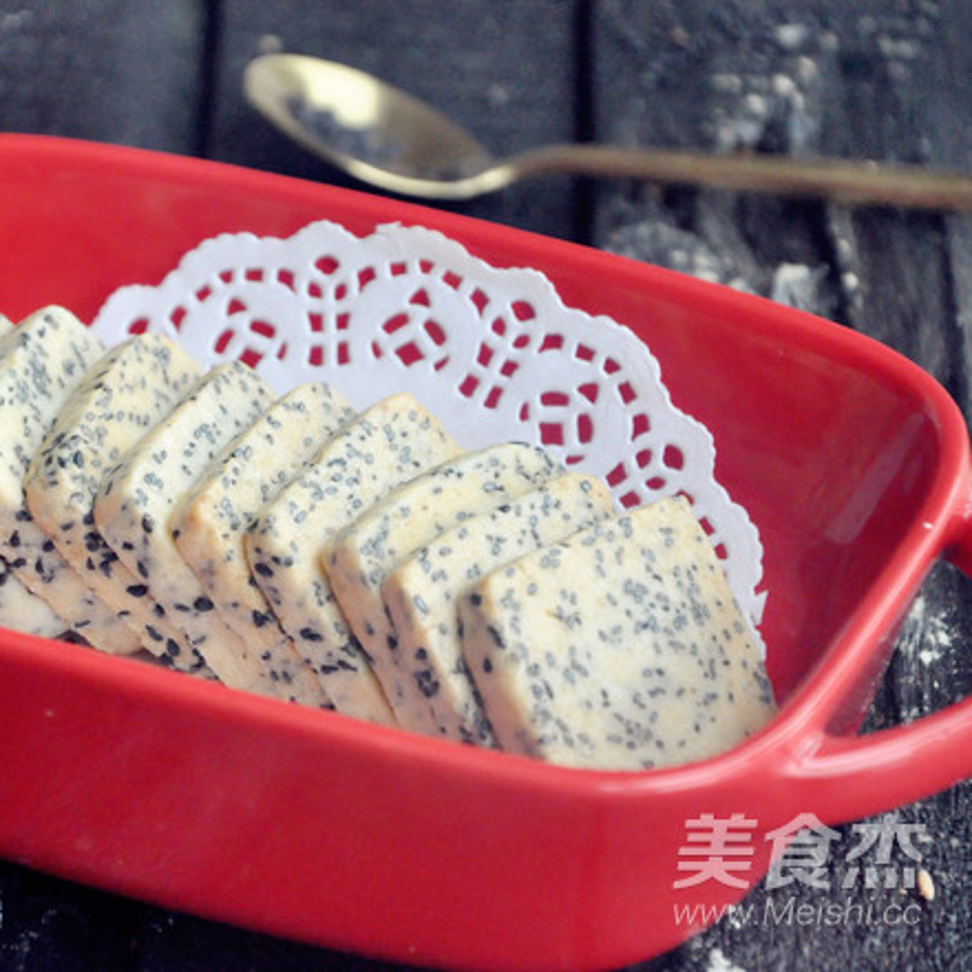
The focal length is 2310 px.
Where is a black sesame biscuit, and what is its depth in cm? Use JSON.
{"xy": [5, 458], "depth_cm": 32.5}
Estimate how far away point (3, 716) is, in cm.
29.3
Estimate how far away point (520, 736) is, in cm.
29.9
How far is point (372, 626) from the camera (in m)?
0.314
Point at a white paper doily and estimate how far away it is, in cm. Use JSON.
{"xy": [445, 356], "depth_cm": 37.1}
